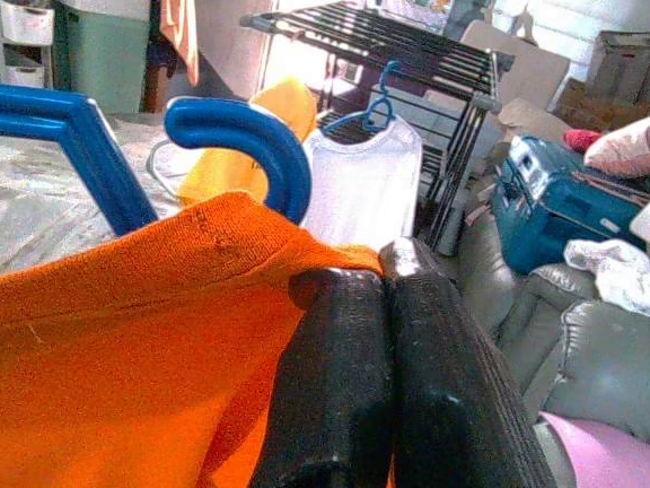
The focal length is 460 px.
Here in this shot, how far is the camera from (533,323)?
102.8cm

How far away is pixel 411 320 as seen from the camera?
6.7 centimetres

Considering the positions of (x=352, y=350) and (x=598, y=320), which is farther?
(x=598, y=320)

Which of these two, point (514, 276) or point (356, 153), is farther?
point (514, 276)

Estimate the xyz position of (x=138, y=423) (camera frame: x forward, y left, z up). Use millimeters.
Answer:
(111, 45, -43)

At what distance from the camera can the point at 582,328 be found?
30.79 inches

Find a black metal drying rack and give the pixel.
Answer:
(374, 55)

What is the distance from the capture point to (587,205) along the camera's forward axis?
1033 mm

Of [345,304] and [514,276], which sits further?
[514,276]

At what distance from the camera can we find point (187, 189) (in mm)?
856

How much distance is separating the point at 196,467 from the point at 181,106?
0.083 meters

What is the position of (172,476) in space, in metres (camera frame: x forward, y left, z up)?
(0.109, 0.036, -0.055)

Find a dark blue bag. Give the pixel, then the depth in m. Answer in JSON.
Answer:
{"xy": [554, 207], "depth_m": 1.058}

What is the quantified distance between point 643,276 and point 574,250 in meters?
0.133

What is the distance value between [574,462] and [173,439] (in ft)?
2.334

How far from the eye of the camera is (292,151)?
9.7 centimetres

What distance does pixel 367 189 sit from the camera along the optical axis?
92.5cm

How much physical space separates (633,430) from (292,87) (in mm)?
861

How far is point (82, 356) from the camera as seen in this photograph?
0.338ft
